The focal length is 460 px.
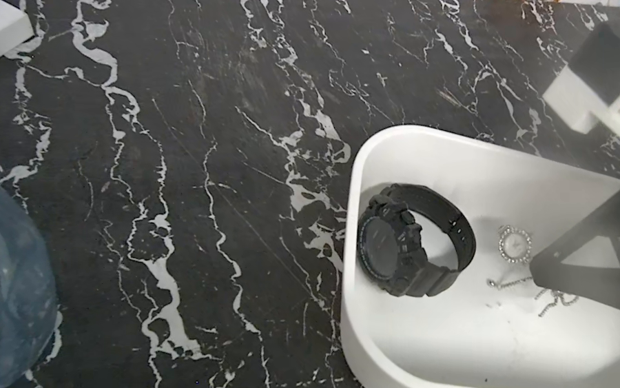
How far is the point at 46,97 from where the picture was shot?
34.7 cm

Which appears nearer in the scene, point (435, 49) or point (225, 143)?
point (225, 143)

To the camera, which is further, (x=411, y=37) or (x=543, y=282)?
(x=411, y=37)

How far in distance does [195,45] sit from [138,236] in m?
0.17

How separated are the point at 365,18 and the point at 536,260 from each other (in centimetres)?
29.1

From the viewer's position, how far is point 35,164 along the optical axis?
1.039 feet

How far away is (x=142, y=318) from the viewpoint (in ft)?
0.89

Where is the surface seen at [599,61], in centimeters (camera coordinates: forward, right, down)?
(20.6, 14.1, -6.1)

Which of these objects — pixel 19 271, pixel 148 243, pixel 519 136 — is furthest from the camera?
pixel 519 136

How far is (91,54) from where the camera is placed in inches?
14.82

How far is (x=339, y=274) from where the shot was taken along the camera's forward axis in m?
0.30

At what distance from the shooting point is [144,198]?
31.4 centimetres

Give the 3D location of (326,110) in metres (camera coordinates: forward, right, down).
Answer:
(0.384, 0.016, -0.062)

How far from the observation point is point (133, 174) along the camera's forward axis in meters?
0.32

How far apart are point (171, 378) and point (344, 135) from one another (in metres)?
0.20

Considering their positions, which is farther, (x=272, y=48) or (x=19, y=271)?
(x=272, y=48)

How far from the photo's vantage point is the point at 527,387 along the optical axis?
10.56 inches

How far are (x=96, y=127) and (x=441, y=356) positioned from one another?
26.1cm

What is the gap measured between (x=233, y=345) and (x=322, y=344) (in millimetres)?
49

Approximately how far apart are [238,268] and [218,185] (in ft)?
0.20

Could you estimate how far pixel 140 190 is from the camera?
31.7 centimetres

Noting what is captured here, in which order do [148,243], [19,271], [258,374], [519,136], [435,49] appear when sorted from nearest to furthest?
[19,271]
[258,374]
[148,243]
[519,136]
[435,49]

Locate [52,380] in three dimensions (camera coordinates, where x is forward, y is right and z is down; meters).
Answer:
(0.248, -0.119, 0.085)
